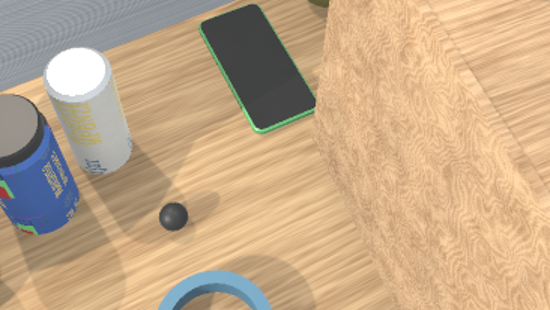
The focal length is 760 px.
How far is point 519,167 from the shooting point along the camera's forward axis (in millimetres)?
371

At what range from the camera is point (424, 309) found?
58.5 centimetres

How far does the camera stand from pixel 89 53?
0.611 m

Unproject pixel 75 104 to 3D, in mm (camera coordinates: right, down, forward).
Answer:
(-155, -40, 597)

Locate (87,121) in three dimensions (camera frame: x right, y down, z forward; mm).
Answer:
(-152, -28, 621)

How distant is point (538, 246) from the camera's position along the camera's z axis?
0.380 metres

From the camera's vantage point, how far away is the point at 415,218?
53.6cm

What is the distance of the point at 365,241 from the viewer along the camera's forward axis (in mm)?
676

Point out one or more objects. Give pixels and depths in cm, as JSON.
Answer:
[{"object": "phone", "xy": [257, 68], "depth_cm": 75.9}, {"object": "can", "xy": [89, 109], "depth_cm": 60.7}]

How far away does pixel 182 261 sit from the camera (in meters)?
0.673

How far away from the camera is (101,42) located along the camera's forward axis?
3.787 ft
